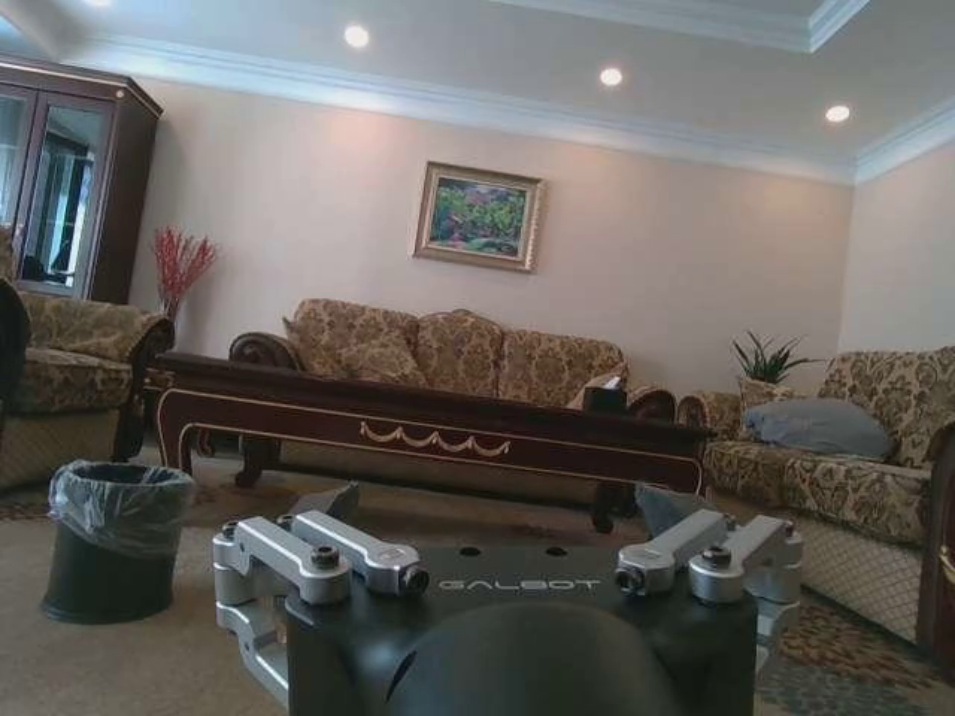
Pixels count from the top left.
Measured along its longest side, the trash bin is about 0.34 m.
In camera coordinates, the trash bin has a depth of 1.08 m.
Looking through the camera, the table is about 1.78 m away.
